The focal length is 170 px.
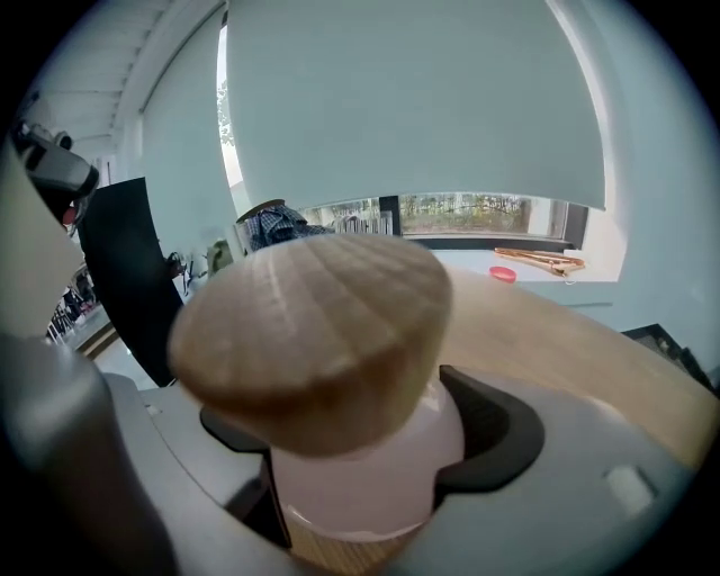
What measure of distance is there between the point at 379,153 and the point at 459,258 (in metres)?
0.48

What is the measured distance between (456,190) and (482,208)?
30.4 cm

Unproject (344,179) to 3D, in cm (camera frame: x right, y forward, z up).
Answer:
(-7.2, 59.6, 40.6)

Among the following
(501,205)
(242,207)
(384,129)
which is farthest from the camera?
(242,207)

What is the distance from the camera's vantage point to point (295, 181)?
65.2cm

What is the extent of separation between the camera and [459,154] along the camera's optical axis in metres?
0.43

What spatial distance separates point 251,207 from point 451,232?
42.38 inches

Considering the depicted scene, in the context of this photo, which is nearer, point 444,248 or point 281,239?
point 281,239

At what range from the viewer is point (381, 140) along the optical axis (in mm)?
486

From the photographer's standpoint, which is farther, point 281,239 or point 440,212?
point 440,212

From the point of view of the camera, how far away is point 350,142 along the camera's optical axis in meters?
0.52

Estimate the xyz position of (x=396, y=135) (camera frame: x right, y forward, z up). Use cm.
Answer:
(11.3, 46.5, 50.8)

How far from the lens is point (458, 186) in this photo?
0.48m

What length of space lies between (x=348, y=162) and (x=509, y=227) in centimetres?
80.9

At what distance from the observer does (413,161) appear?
1.624 ft

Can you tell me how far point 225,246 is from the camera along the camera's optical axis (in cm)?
71.0

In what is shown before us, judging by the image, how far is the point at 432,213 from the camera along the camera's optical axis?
0.76 m

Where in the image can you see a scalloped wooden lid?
(316, 339)
